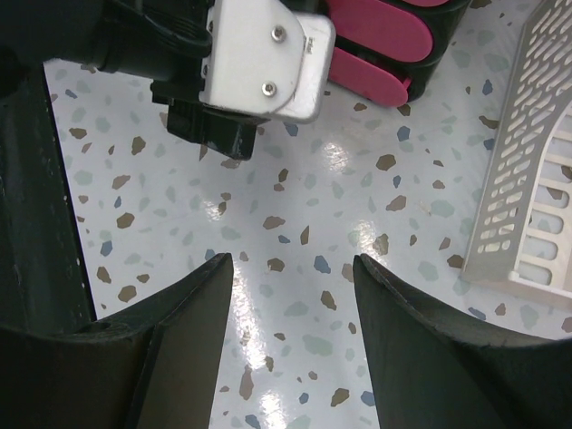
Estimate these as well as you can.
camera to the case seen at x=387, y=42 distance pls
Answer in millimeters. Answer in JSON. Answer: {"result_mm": 252}
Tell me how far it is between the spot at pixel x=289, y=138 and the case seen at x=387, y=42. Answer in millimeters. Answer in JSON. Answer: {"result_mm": 127}
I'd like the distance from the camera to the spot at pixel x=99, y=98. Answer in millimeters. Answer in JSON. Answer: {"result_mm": 379}
